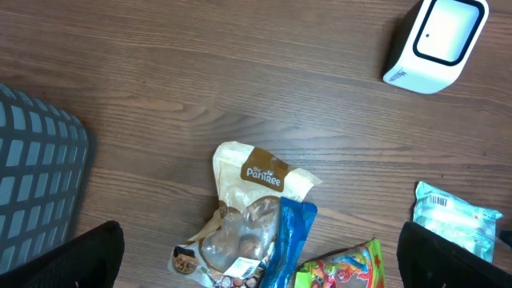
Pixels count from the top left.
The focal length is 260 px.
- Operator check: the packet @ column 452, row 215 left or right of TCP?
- Right
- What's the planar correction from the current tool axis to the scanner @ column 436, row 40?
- Right: 24.9 cm / up: 4.6 cm
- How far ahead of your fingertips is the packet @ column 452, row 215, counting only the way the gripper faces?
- Approx. 23.5 cm
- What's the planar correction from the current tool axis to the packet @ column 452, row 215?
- Right: 29.8 cm / down: 19.7 cm
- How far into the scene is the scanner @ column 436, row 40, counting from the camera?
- Approx. 35.7 cm
